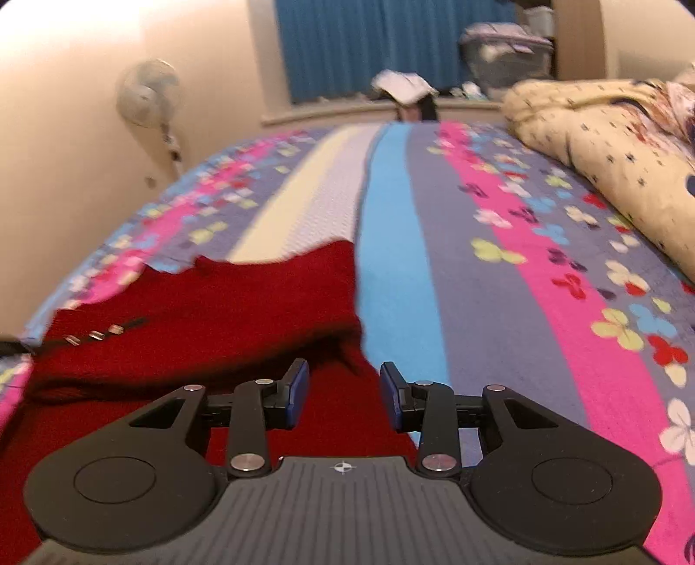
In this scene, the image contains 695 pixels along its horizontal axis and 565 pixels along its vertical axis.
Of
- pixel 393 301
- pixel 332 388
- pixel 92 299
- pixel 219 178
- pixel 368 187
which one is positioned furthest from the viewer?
pixel 219 178

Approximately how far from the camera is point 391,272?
16.12 inches

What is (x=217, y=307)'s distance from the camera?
0.35 m

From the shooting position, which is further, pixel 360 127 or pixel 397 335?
pixel 360 127

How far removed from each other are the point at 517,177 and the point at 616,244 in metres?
0.33

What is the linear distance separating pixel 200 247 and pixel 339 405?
433 millimetres

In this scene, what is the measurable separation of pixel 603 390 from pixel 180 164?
2.24 metres

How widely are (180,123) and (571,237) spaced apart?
2.19m

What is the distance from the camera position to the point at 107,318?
36.8cm

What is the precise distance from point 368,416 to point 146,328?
27.6 cm

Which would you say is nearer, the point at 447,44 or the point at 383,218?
the point at 383,218

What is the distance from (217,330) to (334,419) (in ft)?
0.51

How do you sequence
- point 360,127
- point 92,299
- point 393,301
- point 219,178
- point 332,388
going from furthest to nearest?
point 360,127
point 219,178
point 92,299
point 393,301
point 332,388

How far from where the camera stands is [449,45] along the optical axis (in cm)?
182.6

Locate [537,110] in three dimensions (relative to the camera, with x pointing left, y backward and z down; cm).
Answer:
(-65.1, -82.7, -60.8)

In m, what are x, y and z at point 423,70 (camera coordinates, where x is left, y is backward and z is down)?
(-0.601, -1.992, -1.663)

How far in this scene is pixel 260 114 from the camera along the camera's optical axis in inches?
70.07

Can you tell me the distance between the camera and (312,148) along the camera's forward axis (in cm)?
104.5

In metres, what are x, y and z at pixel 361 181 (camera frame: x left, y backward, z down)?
(-0.040, -0.707, -0.246)

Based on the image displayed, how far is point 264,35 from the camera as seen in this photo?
1.66m

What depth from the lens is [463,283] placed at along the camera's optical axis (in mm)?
373

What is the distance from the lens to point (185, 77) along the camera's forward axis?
1.57 metres

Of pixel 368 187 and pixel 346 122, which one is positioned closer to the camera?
pixel 368 187
